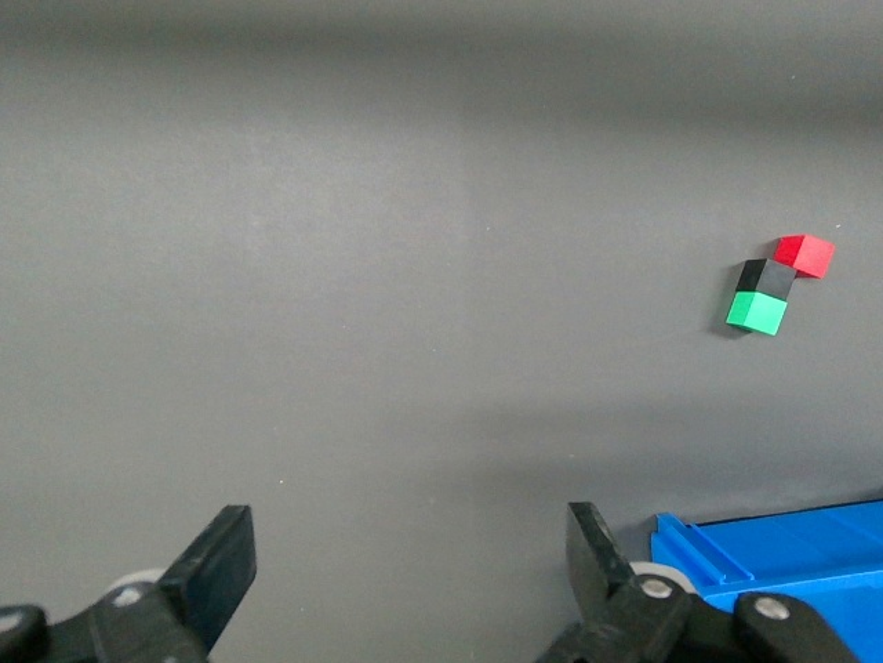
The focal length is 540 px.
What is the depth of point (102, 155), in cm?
52.4
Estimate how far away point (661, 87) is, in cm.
54.8
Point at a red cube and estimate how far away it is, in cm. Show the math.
Location: (807, 254)
Opposite edges: (797, 270), (810, 236)
Apparent size = √((810 − 797)² + (270 − 236)²) = 36 px
Actual size ≈ 3.7 cm
Depth = focal length × actual size ÷ apparent size = 540 × 3.7 ÷ 36 = 55.5 cm
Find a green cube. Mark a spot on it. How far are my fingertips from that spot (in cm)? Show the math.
Where the fingertips would meet: at (412, 539), depth ≈ 16.4 cm
Green cube: at (755, 311), depth ≈ 54.6 cm
Forward = object depth − fingertip depth = 54.6 − 16.4 = 38.2 cm
Right of the fingertips ≈ 32.8 cm
Down from the fingertips ≈ -8.9 cm
Total distance = √(forward² + right² + down²) = √(38.2² + 32.8² + (-8.9)²) = 51.1 cm
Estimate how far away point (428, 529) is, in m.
0.573
